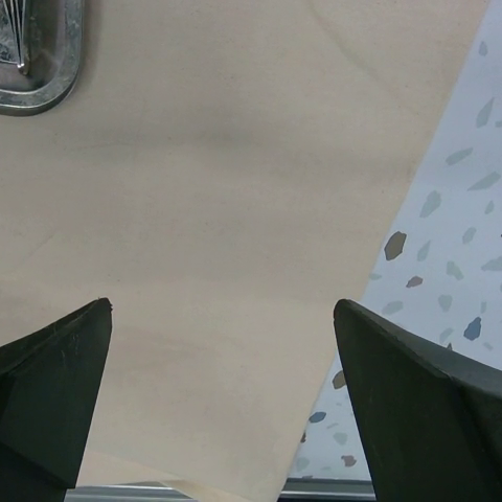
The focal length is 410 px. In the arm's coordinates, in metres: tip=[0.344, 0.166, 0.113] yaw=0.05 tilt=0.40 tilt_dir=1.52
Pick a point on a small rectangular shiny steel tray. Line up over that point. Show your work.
Small rectangular shiny steel tray: pixel (2, 56)
Where the gripper would land: (216, 208)
Offset right in the image ≈ -0.100 m
Offset up in the image ≈ 0.080 m
Image right, in the arm's axes = (cos(yaw), sin(yaw)) = (cos(0.05), sin(0.05)) = (0.999, 0.050)
Image up, in the arm's axes = (-sin(yaw), cos(yaw)) = (-0.050, 0.999)
Move = offset right × image right + offset up × image up = -0.100 × (0.999, 0.050) + 0.080 × (-0.050, 0.999) = (-0.104, 0.075) m
Goal = tip + move = (0.344, 0.166) + (-0.104, 0.075) = (0.240, 0.241) m
Length of the move = √((-0.104)² + 0.075²) = 0.128 m
Lined up already (within 0.02 m)? 0.128 ≥ 0.02, so no
